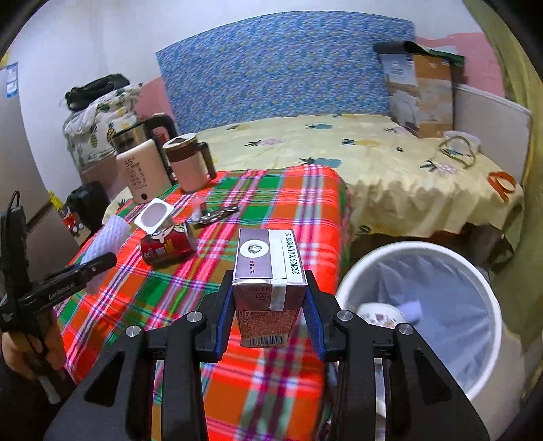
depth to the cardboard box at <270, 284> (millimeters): 96
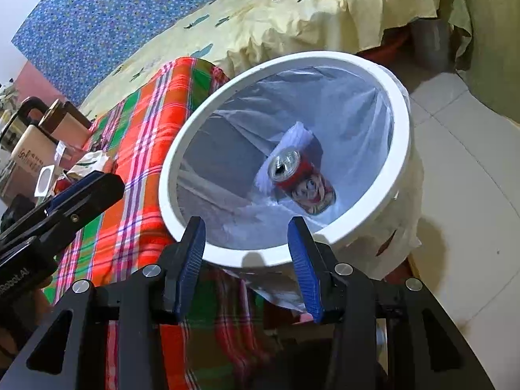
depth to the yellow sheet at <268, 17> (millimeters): 610
